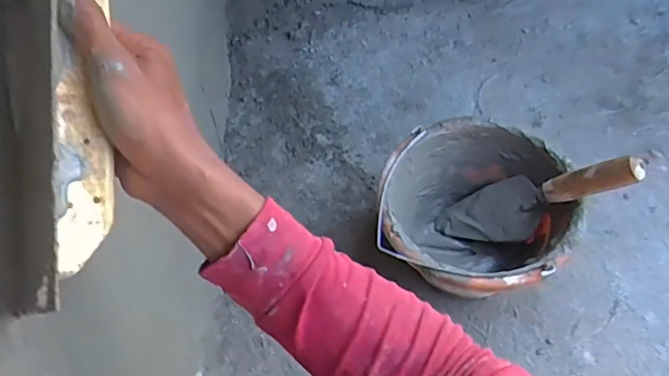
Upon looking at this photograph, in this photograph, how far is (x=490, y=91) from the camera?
100.0cm

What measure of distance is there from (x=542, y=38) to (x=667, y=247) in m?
0.456

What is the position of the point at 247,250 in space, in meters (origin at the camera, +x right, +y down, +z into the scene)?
(-0.053, 0.038, 0.346)

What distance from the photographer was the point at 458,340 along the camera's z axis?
1.274 ft

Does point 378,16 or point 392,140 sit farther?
point 378,16

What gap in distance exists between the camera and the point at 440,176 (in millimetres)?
833

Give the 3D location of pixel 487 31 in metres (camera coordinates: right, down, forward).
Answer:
(0.298, -0.305, 1.096)

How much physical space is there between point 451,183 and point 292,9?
551 millimetres

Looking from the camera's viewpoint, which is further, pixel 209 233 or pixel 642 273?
pixel 642 273

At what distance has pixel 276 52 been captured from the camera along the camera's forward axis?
1.108m

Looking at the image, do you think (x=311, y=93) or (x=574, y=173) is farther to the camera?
(x=311, y=93)

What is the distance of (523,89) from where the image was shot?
39.50 inches

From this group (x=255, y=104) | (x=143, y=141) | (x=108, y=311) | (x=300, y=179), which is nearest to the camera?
(x=143, y=141)

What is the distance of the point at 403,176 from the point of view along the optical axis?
77.2cm

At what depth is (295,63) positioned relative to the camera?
109.0cm

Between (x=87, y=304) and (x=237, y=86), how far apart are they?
69.0cm

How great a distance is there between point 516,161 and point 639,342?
0.952 ft

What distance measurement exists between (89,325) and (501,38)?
923mm

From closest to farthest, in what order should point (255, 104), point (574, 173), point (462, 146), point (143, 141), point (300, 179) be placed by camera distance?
1. point (143, 141)
2. point (574, 173)
3. point (462, 146)
4. point (300, 179)
5. point (255, 104)

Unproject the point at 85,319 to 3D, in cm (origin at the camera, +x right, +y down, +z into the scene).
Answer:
(-18.7, 9.9, 42.3)

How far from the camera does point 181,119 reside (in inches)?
13.31

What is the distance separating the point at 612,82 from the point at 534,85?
0.494ft

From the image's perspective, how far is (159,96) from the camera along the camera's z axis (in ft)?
1.087
